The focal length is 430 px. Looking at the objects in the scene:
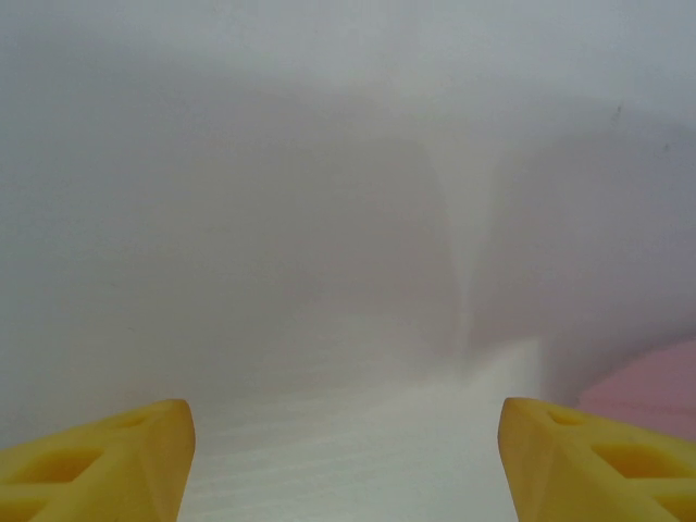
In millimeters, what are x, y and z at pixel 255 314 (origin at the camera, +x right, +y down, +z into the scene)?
(-25, 15, 118)

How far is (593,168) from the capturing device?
7.49 inches

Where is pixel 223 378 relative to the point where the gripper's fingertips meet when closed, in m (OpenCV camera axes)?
(-0.034, -0.003, 0.020)

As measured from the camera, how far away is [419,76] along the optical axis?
0.15 m

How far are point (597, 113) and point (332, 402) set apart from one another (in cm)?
17.8

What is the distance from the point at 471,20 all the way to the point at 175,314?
0.503 ft

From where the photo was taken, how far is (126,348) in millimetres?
104

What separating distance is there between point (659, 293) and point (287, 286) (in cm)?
18.7

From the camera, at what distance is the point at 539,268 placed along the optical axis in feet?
0.56

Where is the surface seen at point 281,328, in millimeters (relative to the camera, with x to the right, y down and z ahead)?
(-18, 19, 121)

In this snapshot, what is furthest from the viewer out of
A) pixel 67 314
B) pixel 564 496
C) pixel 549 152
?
pixel 549 152

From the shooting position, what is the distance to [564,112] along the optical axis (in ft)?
0.61

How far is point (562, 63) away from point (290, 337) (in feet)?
0.56

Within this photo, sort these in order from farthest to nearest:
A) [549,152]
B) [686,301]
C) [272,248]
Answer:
1. [686,301]
2. [549,152]
3. [272,248]

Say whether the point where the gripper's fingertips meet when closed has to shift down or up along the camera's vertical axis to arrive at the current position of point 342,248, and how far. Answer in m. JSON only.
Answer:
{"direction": "up", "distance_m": 0.038}

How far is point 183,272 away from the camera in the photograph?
111 mm

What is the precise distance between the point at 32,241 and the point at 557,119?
0.634 feet

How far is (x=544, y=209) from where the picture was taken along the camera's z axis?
0.569 feet

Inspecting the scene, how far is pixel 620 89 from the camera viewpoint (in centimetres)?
20.5

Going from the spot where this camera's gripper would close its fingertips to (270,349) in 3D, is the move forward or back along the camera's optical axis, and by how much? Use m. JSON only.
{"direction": "forward", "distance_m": 0.026}

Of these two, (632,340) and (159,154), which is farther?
(632,340)

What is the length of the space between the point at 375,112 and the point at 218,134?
0.175 ft

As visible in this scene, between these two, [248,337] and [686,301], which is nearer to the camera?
[248,337]

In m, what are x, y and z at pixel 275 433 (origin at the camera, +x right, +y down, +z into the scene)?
(-0.019, 0.048, 0.118)

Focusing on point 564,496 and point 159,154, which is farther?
point 159,154

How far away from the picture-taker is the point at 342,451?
12.5cm

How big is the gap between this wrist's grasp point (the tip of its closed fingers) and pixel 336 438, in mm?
37
